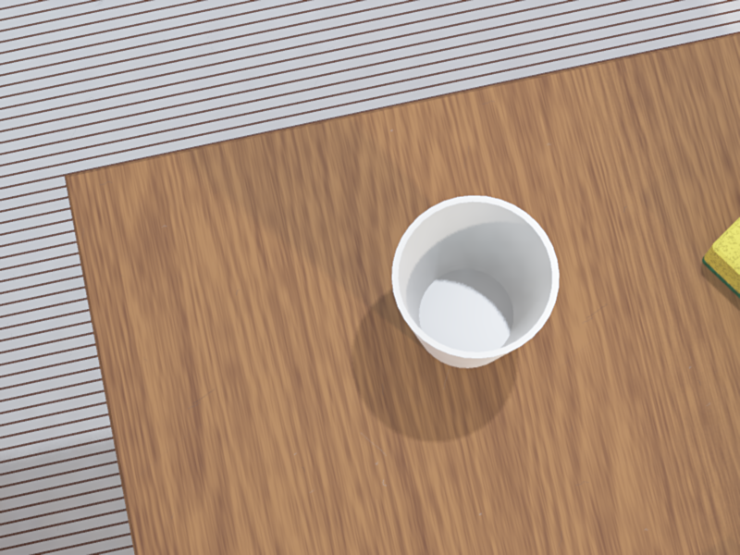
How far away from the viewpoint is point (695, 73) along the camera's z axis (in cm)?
103.3

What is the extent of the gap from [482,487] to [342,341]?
0.382 feet

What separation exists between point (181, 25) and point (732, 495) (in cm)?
105.2

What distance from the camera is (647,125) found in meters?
1.03

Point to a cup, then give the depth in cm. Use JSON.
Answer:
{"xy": [474, 279], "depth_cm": 100.2}

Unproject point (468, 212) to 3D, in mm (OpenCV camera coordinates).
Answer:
(53, -35, 920)

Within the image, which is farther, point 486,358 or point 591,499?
point 591,499

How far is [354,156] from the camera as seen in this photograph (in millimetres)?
1023

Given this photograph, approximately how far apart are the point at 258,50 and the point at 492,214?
976mm

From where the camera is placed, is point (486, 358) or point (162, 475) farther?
point (162, 475)

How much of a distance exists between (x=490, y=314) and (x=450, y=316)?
0.078 feet

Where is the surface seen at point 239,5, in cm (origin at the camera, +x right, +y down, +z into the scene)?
(-14.2, -29.6, 186.5)

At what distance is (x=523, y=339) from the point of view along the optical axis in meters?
0.89

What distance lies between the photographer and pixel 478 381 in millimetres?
992

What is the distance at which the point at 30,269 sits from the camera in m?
1.80

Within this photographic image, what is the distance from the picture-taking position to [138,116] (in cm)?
183.8

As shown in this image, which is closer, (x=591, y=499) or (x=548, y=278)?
(x=548, y=278)

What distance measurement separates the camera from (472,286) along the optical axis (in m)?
1.00
